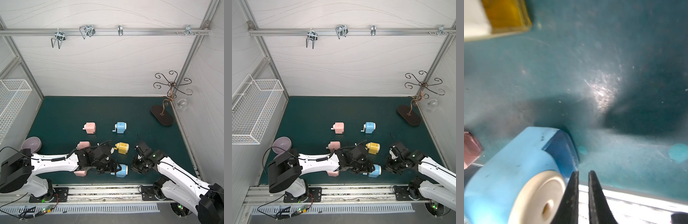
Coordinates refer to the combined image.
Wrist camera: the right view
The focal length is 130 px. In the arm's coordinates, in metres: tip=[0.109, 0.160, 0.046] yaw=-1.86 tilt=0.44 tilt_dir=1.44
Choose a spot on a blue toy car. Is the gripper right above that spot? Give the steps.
Blue toy car: at (561, 150)
Spot straight below the gripper: (596, 142)
Gap right in the picture ≈ -0.029 m
Gap up in the picture ≈ -0.005 m
Picture right, in the arm's axes = (cos(yaw), sin(yaw)) = (cos(-1.86), sin(-1.86)) = (-0.285, -0.958)
Picture up, in the arm's axes = (-sin(yaw), cos(yaw)) = (0.958, -0.285)
Move = gap right × picture right + gap up × picture up = -0.029 × (-0.285, -0.958) + (-0.005) × (0.958, -0.285) = (0.003, 0.029) m
Goal = tip + move = (0.109, 0.160) + (0.003, 0.029) = (0.112, 0.189) m
Length of the move = √(0.003² + 0.029²) = 0.029 m
Lined up (within 0.02 m)? 0.029 ≥ 0.02, so no
